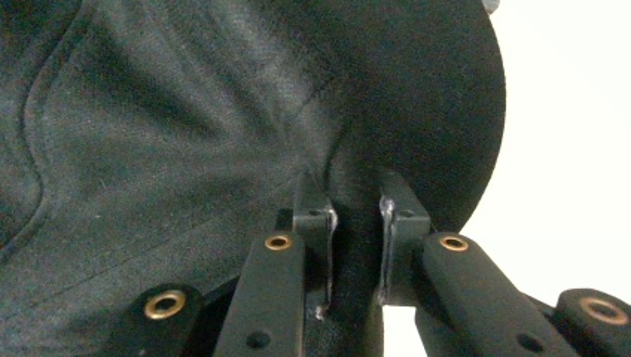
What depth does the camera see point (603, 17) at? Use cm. 32.9
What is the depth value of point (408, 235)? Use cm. 7.9
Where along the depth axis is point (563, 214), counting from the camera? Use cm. 32.2
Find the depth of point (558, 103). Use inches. 13.1
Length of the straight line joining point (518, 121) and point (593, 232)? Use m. 0.131
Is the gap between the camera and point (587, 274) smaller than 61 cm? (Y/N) Y
